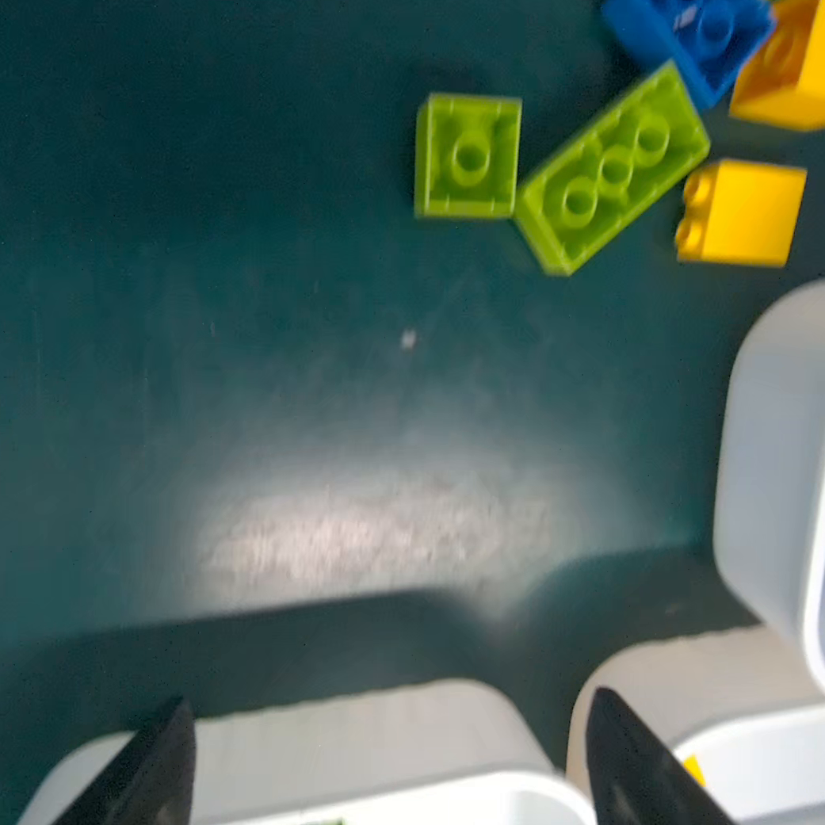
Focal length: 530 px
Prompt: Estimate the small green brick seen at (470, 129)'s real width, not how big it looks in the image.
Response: 3.4 cm

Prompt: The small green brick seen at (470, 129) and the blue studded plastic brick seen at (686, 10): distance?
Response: 8.0 cm

